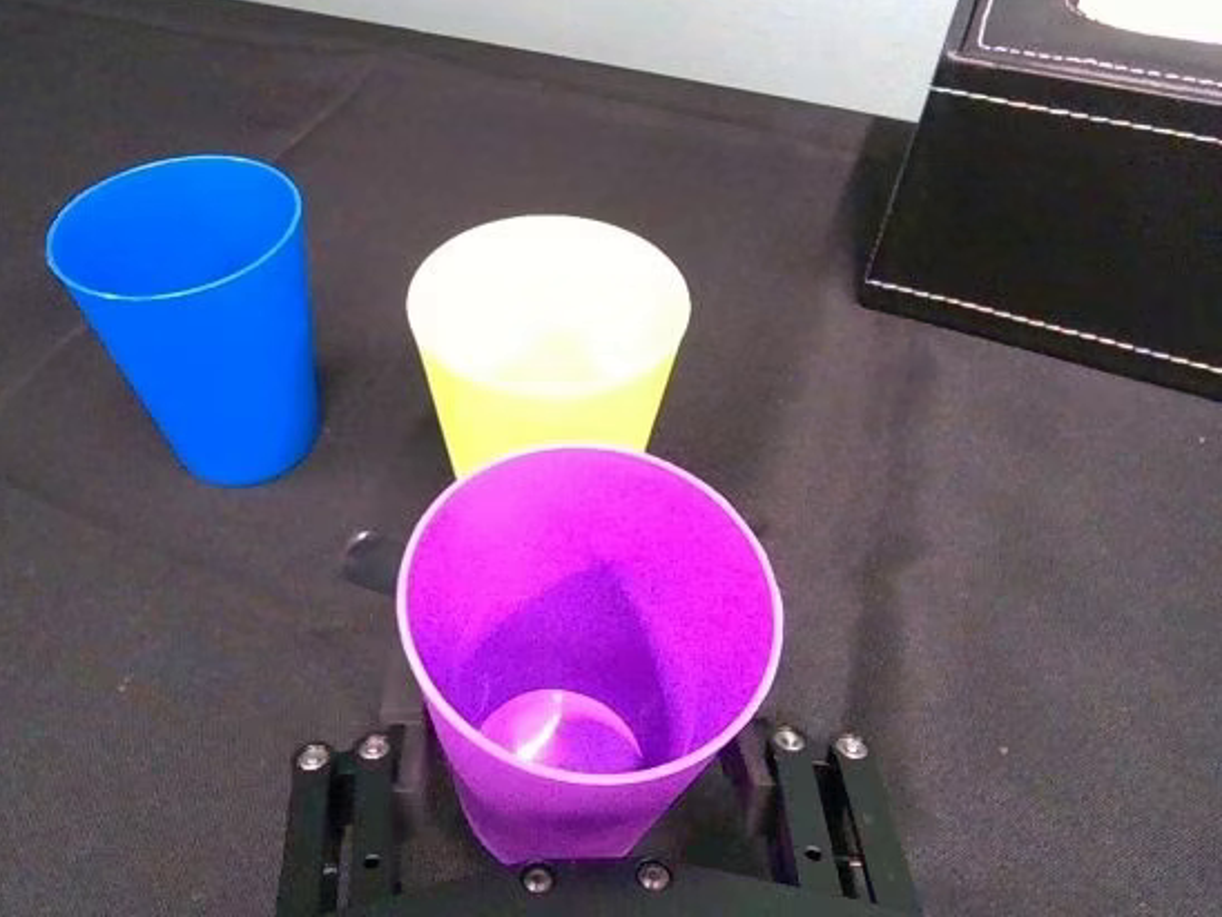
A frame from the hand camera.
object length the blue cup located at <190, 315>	3.6 inches
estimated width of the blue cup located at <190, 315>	2.1 inches
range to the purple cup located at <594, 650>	7.5 inches
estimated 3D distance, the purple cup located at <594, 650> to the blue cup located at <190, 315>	4.8 inches
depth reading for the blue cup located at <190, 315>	8.3 inches
